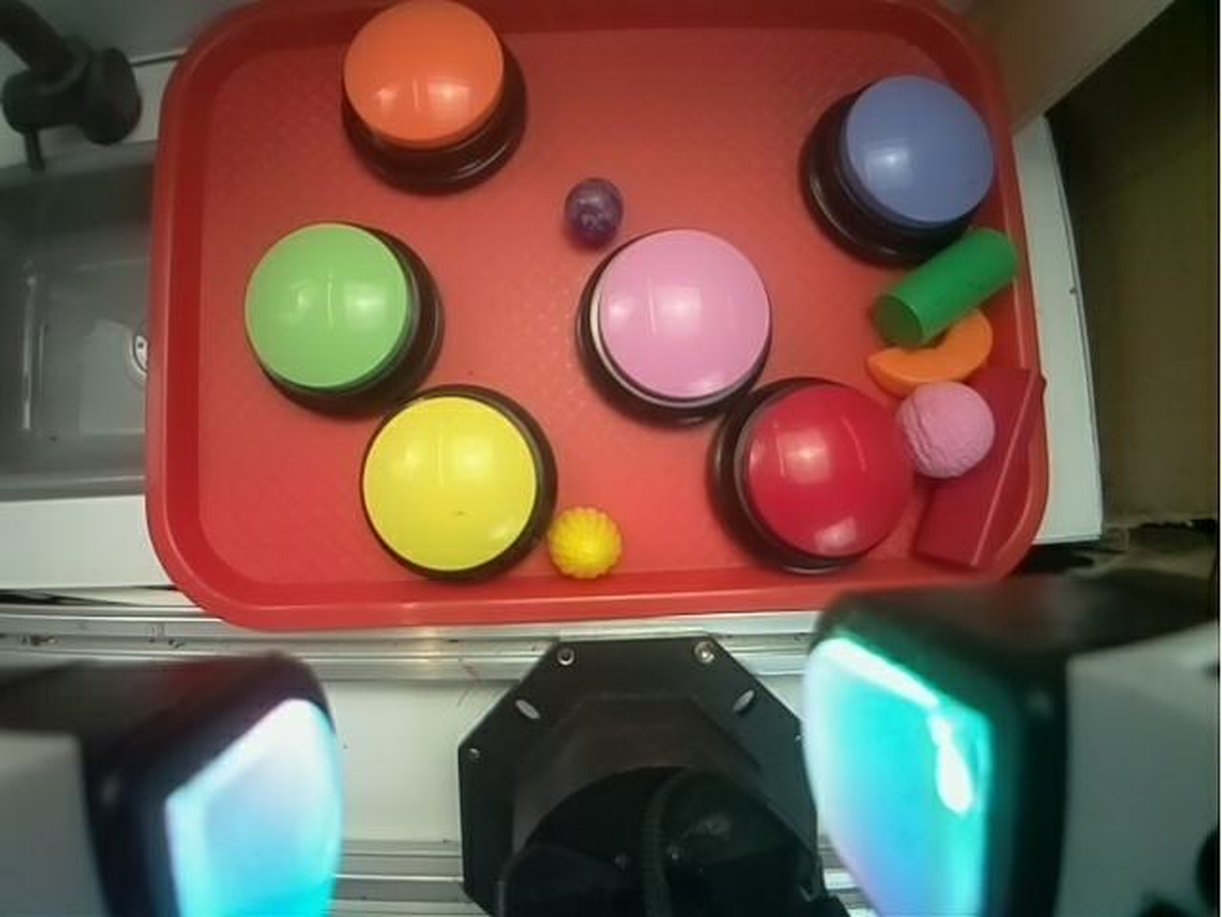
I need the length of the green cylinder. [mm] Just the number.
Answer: 68
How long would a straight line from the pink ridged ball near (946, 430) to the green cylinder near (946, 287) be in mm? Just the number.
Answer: 62
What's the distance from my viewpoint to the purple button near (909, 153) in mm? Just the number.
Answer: 260
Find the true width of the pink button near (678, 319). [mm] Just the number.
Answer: 77
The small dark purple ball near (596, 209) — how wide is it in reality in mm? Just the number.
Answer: 25
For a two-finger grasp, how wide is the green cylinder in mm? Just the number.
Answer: 28
